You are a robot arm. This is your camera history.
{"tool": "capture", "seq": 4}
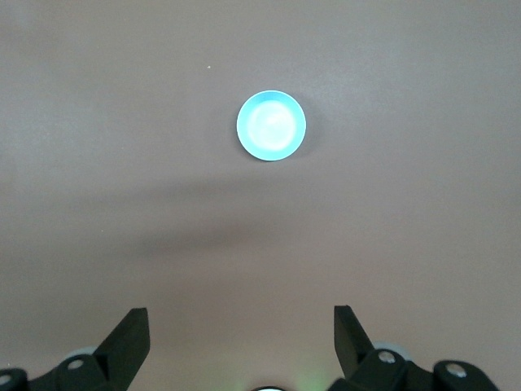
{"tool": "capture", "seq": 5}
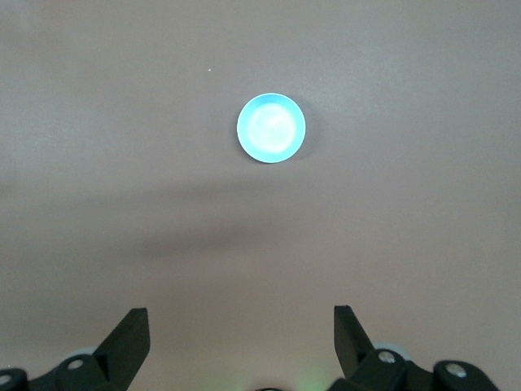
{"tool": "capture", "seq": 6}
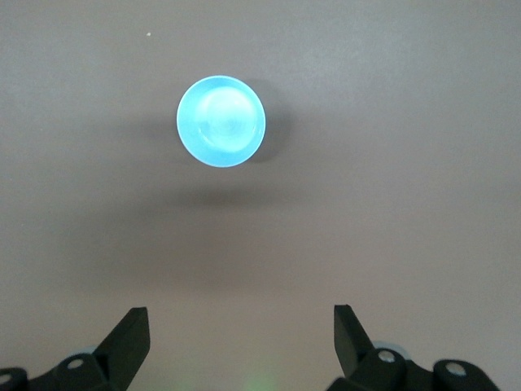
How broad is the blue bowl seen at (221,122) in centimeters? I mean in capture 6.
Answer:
My estimate is 12.2 centimetres.
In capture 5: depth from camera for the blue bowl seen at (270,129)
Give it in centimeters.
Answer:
It's roughly 59.1 centimetres from the lens.
